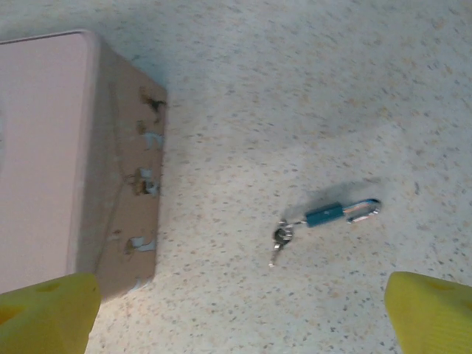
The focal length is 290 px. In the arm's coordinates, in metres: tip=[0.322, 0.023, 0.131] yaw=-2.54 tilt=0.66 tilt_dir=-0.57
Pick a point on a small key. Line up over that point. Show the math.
Small key: pixel (279, 240)
Where the gripper would land: (289, 249)
Error right in the image ≈ -0.008 m
Error up in the image ≈ 0.006 m
Image right, in the arm's axes = (cos(yaw), sin(yaw)) = (cos(-2.54), sin(-2.54)) = (-0.824, -0.566)
Image up, in the arm's axes = (-sin(yaw), cos(yaw)) = (0.566, -0.824)
Move = error right · image right + error up · image up = -0.008 · (-0.824, -0.566) + 0.006 · (0.566, -0.824) = (0.010, 0.000) m
Target = tip + move = (0.322, 0.023) + (0.010, 0.000) = (0.332, 0.023) m
Distance to move = √(0.010² + 0.000²) = 0.010 m
Lined up already (within 0.02 m)? 0.010 < 0.02, so yes
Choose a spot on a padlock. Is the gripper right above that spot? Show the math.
Padlock: pixel (341, 213)
Where the gripper would land: (289, 249)
Error right in the image ≈ 0.036 m
Error up in the image ≈ 0.025 m
Image right, in the arm's axes = (cos(yaw), sin(yaw)) = (cos(-2.54), sin(-2.54)) = (-0.824, -0.566)
Image up, in the arm's axes = (-sin(yaw), cos(yaw)) = (0.566, -0.824)
Move = error right · image right + error up · image up = 0.036 · (-0.824, -0.566) + 0.025 · (0.566, -0.824) = (-0.016, -0.041) m
Target = tip + move = (0.322, 0.023) + (-0.016, -0.041) = (0.306, -0.018) m
Distance to move = √((-0.016)² + (-0.041)²) = 0.044 m
Lined up (within 0.02 m)? 0.044 ≥ 0.02, so no
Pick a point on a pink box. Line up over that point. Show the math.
Pink box: pixel (44, 147)
Where the gripper would land: (289, 249)
Error right in the image ≈ -0.133 m
Error up in the image ≈ 0.066 m
Image right, in the arm's axes = (cos(yaw), sin(yaw)) = (cos(-2.54), sin(-2.54)) = (-0.824, -0.566)
Image up, in the arm's axes = (-sin(yaw), cos(yaw)) = (0.566, -0.824)
Move = error right · image right + error up · image up = -0.133 · (-0.824, -0.566) + 0.066 · (0.566, -0.824) = (0.147, 0.021) m
Target = tip + move = (0.322, 0.023) + (0.147, 0.021) = (0.469, 0.044) m
Distance to move = √(0.147² + 0.021²) = 0.148 m
Lined up already (within 0.02 m)? 0.148 ≥ 0.02, so no
